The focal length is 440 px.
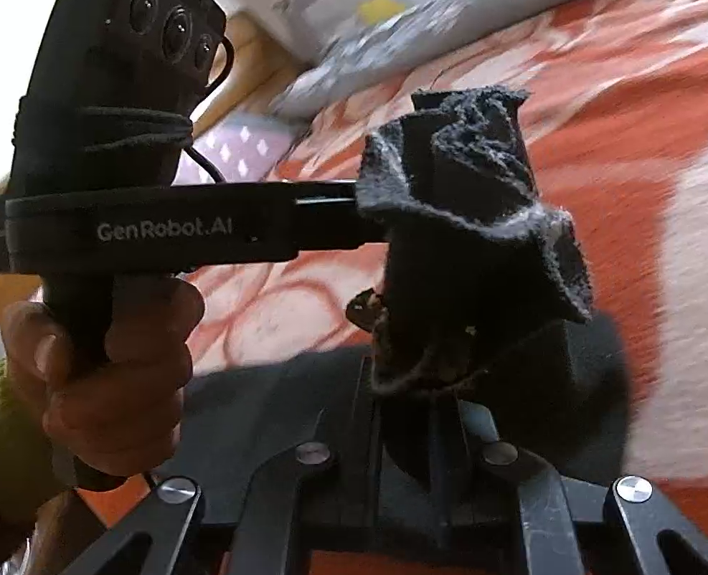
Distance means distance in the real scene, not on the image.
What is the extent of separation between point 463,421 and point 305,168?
1.006 m

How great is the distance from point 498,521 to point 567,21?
921mm

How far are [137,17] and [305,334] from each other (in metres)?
0.395

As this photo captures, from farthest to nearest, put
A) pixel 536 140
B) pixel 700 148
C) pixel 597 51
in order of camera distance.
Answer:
pixel 597 51 > pixel 536 140 > pixel 700 148

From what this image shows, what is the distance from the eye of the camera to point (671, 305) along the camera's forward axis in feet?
0.671

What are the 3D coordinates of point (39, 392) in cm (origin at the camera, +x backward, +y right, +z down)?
(-13.7, -12.4, 4.3)

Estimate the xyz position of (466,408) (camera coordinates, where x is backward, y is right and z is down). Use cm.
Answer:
(-9.2, 2.4, 2.7)

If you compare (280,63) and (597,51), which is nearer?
(597,51)

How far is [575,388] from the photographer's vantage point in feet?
0.716

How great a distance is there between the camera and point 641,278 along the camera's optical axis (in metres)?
0.233

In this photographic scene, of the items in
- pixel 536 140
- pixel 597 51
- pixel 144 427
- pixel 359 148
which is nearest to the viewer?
pixel 144 427

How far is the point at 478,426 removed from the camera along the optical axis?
0.287 ft

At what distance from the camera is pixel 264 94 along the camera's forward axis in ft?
5.415

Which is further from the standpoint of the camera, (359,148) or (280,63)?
(280,63)

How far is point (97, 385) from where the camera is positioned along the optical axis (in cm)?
13.1

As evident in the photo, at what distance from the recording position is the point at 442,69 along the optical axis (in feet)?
3.004

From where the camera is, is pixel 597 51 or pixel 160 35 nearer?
pixel 160 35

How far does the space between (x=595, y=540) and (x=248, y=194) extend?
0.105 m

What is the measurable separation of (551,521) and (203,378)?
0.472 m

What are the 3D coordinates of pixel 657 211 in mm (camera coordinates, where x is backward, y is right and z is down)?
(-258, 216, -52)

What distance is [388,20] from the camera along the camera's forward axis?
5.172ft

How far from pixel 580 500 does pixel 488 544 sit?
1.9 cm

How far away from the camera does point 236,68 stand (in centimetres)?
159.2
